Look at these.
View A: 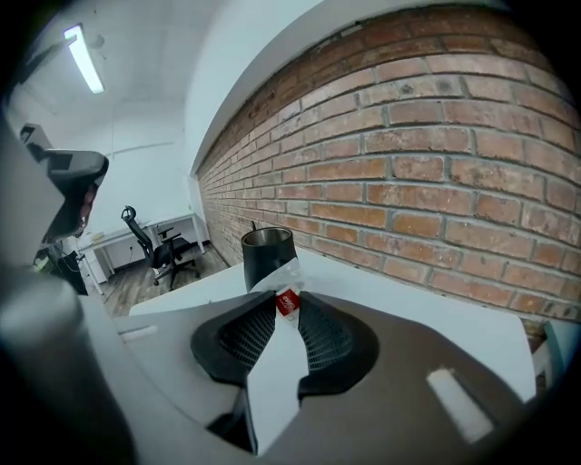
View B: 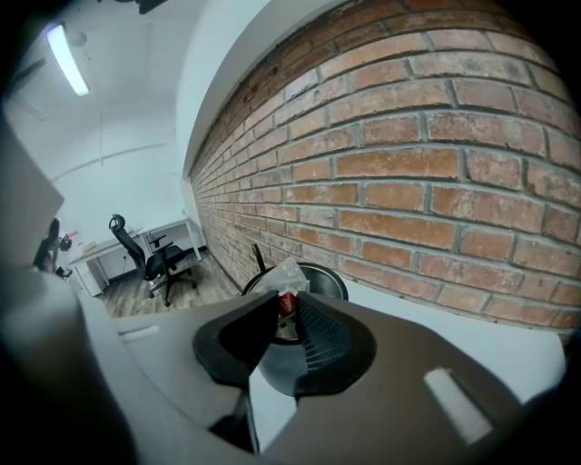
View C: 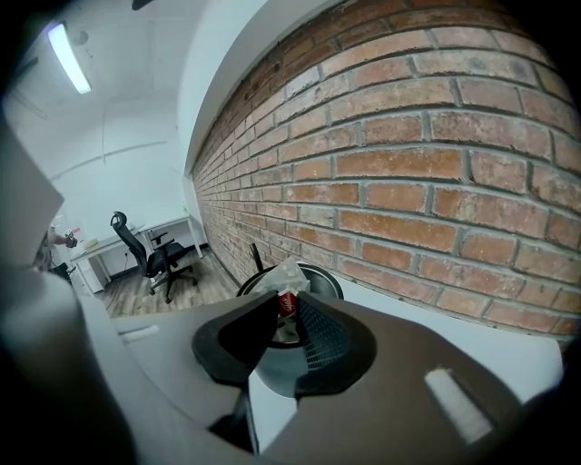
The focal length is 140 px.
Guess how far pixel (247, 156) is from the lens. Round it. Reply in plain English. From the lens, pixel (247, 156) is about 48 cm away.
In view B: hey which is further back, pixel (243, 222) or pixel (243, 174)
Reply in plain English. Comparing pixel (243, 222) with pixel (243, 174), the object at greater depth is pixel (243, 222).
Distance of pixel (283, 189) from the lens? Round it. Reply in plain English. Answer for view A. Relative to the camera, pixel (283, 189) sits at a depth of 49 cm.
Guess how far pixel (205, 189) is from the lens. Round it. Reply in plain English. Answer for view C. Looking through the camera, pixel (205, 189) is about 120 cm away.
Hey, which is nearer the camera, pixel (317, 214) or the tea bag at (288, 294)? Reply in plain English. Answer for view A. When pixel (317, 214) and the tea bag at (288, 294) are compared by distance to the camera, the closer is the tea bag at (288, 294).
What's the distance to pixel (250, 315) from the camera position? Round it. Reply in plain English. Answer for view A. Relative to the camera, pixel (250, 315) sits at a depth of 7 cm.
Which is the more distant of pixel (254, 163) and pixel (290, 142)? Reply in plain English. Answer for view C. As for pixel (254, 163) and pixel (290, 142), the farther away is pixel (254, 163).
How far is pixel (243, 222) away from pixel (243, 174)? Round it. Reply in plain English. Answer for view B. The distance separating pixel (243, 222) and pixel (243, 174) is roughly 24 cm.
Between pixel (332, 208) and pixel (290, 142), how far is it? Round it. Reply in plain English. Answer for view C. As the crow flies, pixel (290, 142) to pixel (332, 208) is 20 cm.
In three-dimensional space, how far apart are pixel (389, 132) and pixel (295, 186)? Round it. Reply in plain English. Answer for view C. The direct distance between pixel (389, 132) and pixel (295, 186) works out to 23 cm.
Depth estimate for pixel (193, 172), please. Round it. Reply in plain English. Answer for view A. In camera coordinates, pixel (193, 172) has a depth of 179 cm.
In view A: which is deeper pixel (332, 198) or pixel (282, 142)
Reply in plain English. Looking at pixel (332, 198) and pixel (282, 142), the one further back is pixel (282, 142).
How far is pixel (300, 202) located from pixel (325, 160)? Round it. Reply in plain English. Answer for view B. The real-world distance between pixel (300, 202) and pixel (325, 160) is approximately 12 cm.
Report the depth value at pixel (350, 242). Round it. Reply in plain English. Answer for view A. The estimated depth of pixel (350, 242) from the camera is 34 cm.
